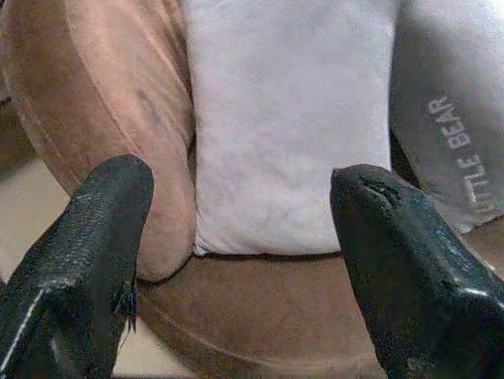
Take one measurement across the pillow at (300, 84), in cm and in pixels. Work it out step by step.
Actual size ≈ 22.6 cm
Edges: (192, 84), (387, 84)
Size in pixels = 387 - 192 = 195 px
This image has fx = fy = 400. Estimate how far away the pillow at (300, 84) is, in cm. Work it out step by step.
Depth = focal length * actual size / size in pixels = 400 * 22.6 / 195 = 46.4 cm
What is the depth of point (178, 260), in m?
0.500
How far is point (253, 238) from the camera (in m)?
0.493
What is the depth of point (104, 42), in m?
0.497
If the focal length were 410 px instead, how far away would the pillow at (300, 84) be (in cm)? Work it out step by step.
Depth = focal length * actual size / size in pixels = 410 * 22.6 / 195 = 47.5 cm
